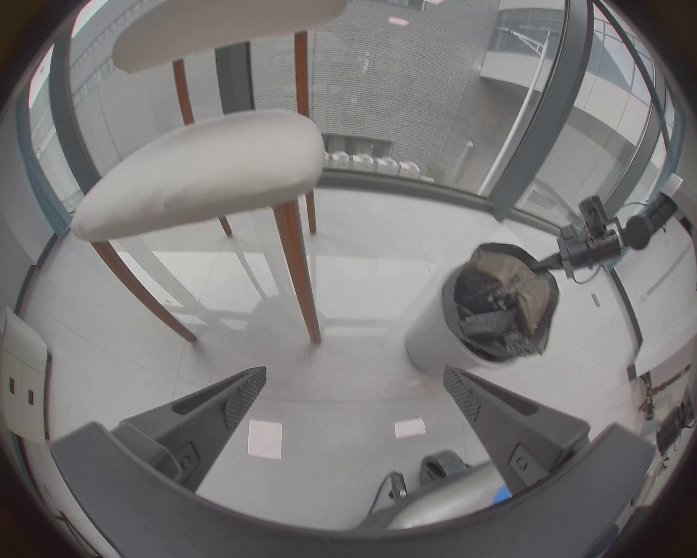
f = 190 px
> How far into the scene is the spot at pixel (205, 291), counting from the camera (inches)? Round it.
From where the picture was taken, the spot at pixel (205, 291) is about 19 inches away.
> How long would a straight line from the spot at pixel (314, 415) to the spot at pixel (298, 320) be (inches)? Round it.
Taking depth into account, the spot at pixel (314, 415) and the spot at pixel (298, 320) are 10 inches apart.
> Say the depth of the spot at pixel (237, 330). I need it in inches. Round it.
From the lens, the spot at pixel (237, 330) is about 18 inches away.
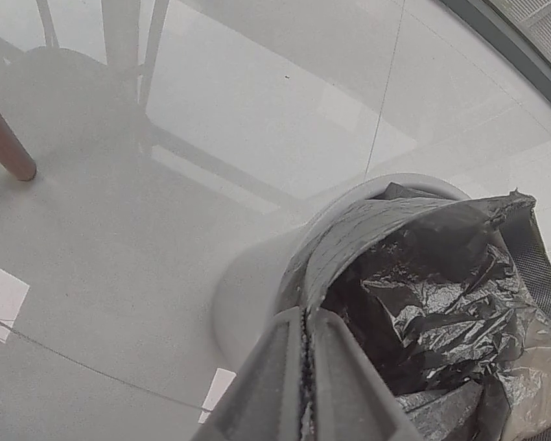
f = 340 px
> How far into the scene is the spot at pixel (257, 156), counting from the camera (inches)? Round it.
From where the picture was taken, the spot at pixel (257, 156) is about 16 inches away.
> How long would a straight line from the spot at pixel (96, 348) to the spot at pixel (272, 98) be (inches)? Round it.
Taking depth into account, the spot at pixel (96, 348) and the spot at pixel (272, 98) are 14 inches apart.
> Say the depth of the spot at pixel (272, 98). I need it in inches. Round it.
From the lens, the spot at pixel (272, 98) is about 17 inches away.
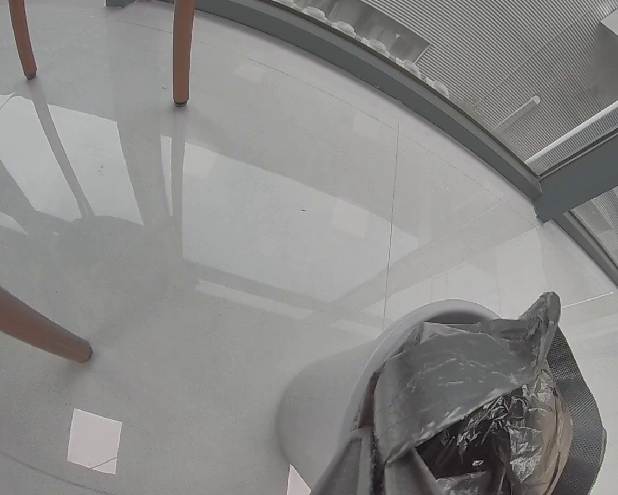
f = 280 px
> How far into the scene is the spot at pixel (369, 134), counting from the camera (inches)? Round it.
From where the picture was taken, the spot at pixel (369, 134) is about 22 inches away.
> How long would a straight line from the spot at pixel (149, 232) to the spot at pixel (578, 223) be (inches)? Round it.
Taking depth into account, the spot at pixel (149, 232) and the spot at pixel (578, 223) are 55 inches apart.
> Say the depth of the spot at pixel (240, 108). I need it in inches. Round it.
From the lens, the spot at pixel (240, 108) is about 18 inches away.
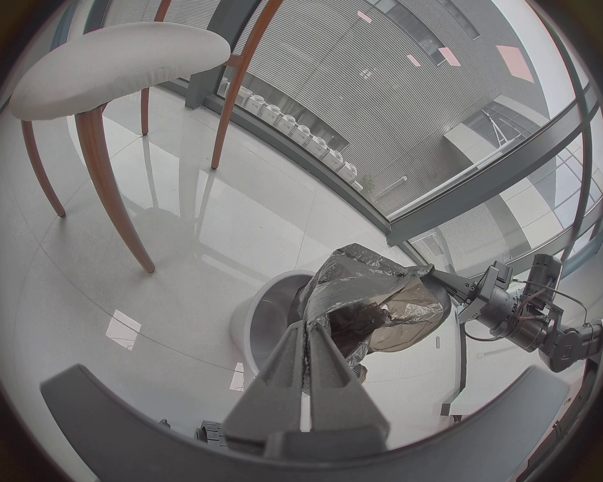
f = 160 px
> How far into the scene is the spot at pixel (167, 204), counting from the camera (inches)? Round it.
From where the picture was taken, the spot at pixel (167, 204) is about 15 inches away.
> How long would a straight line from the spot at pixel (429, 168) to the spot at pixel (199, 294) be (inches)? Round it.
Taking depth into account, the spot at pixel (429, 168) and the spot at pixel (199, 294) are 45 inches apart.
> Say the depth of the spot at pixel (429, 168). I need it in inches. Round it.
From the lens, the spot at pixel (429, 168) is about 28 inches away.
